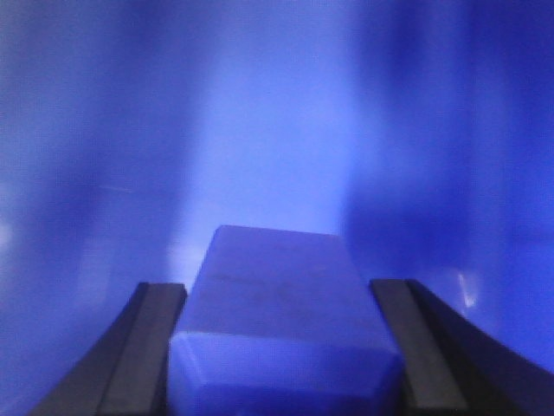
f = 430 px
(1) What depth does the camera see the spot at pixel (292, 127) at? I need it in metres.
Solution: 0.320m.
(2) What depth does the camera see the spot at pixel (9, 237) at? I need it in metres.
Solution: 0.276m.
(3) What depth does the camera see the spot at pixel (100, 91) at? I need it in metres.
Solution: 0.306m.
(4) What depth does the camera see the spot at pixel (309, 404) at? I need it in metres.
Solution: 0.071m.
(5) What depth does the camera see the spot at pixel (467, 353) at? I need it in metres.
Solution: 0.076m.
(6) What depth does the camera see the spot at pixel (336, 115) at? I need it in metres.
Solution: 0.324m.
